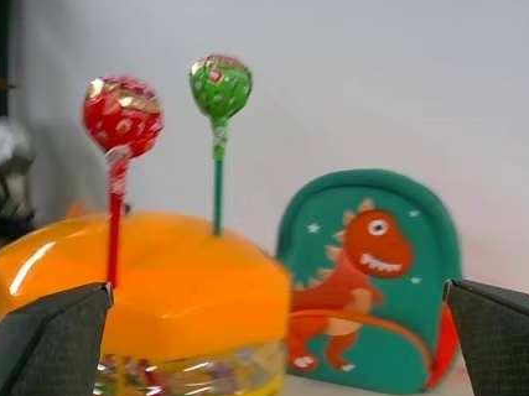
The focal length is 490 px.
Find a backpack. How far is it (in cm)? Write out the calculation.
Location: (367, 238)
Endpoints: (368, 170), (368, 389)
Size in the image = 389 - 170 = 219 px
Physical size ≈ 26.1 cm
Depth = focal length * physical size / size in the image = 490 * 26.1 / 219 = 58.4 cm
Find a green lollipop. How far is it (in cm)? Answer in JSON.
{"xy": [221, 82], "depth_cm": 21.4}
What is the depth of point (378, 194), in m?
0.578
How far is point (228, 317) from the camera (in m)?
0.186
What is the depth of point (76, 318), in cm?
8.4
